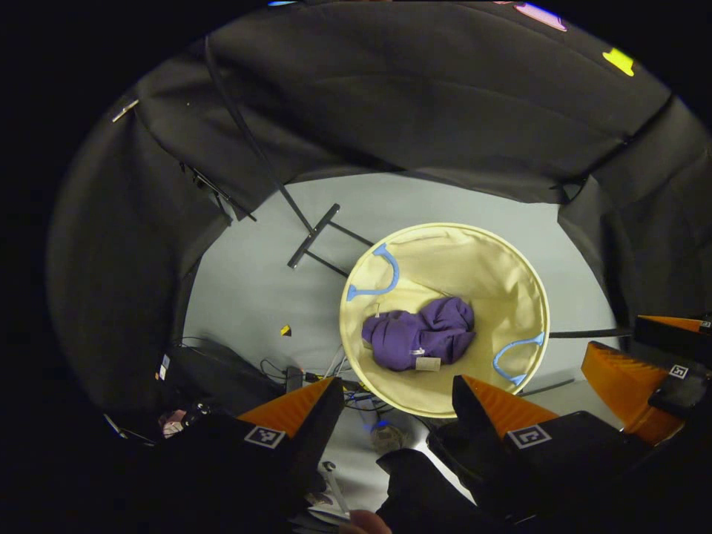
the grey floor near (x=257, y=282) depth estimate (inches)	15.8
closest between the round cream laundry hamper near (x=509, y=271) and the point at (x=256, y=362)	round cream laundry hamper near (x=509, y=271)
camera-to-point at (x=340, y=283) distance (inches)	14.6
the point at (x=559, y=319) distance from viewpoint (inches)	10.9
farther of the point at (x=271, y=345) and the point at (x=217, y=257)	point at (x=217, y=257)
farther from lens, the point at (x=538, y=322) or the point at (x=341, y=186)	point at (x=341, y=186)
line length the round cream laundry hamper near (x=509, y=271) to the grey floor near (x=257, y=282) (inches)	15.2
